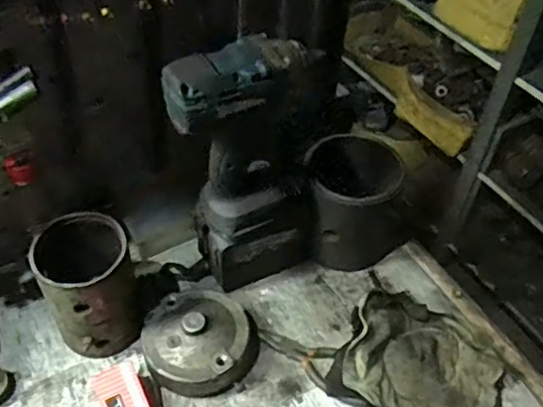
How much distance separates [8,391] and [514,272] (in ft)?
4.525

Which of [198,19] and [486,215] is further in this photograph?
[486,215]

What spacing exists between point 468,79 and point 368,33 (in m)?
0.379

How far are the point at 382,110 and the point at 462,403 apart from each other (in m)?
1.286

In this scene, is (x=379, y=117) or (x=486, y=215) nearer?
(x=486, y=215)

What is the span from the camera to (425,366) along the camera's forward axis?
2.020 feet

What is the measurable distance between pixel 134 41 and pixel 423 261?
423 mm

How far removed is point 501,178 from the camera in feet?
4.968

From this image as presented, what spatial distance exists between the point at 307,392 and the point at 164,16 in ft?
1.294

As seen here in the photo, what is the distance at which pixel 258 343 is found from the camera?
0.641 m

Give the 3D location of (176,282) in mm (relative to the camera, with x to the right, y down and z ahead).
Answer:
(-111, 92, 688)

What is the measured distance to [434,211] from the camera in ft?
5.748

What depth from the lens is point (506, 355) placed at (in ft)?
2.144

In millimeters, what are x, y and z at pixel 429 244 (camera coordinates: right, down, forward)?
(474, 124, 1814)

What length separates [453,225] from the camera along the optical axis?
5.653 feet

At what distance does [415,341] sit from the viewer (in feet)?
2.081

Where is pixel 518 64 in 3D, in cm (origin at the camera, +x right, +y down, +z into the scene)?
(53.4, -30.2, 131.3)

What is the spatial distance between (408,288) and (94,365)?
36.2 cm

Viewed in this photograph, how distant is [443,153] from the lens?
1627 millimetres

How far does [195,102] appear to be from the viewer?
47.9cm

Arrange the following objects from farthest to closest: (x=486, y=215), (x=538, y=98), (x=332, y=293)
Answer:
(x=486, y=215)
(x=538, y=98)
(x=332, y=293)

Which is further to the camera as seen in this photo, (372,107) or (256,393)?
(372,107)

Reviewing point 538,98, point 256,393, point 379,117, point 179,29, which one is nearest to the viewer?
point 179,29
